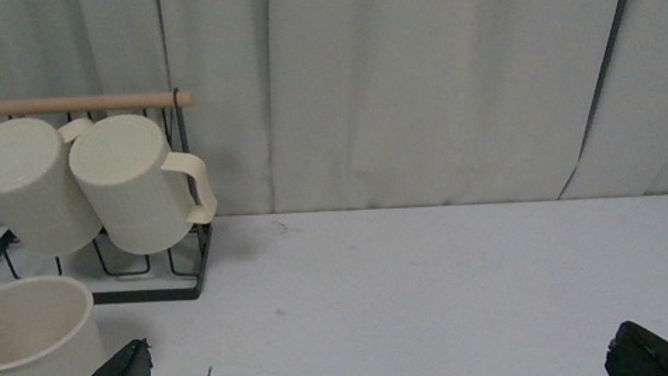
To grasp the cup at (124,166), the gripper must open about 8.6 centimetres.
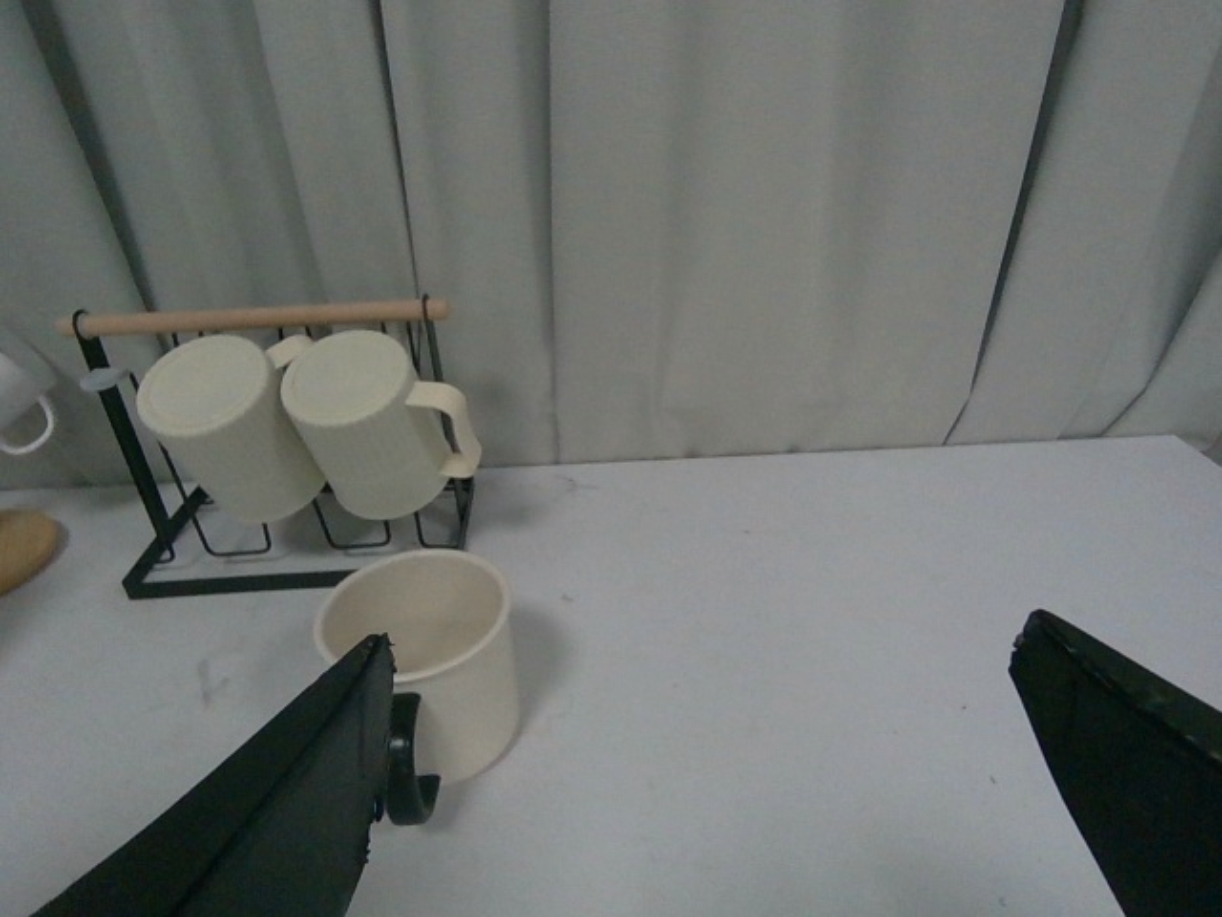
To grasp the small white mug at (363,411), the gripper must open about 8.5 centimetres.
